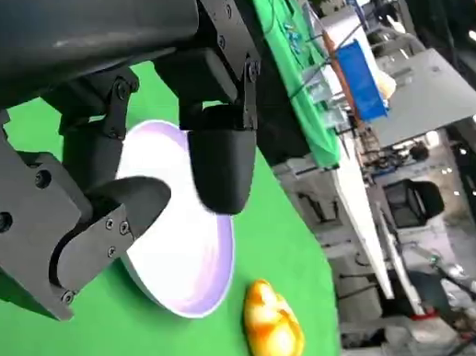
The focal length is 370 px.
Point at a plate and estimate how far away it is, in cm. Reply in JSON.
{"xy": [181, 255], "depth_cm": 36.9}
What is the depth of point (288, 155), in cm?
111.4
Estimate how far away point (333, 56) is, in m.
1.079
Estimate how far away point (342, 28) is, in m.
1.737
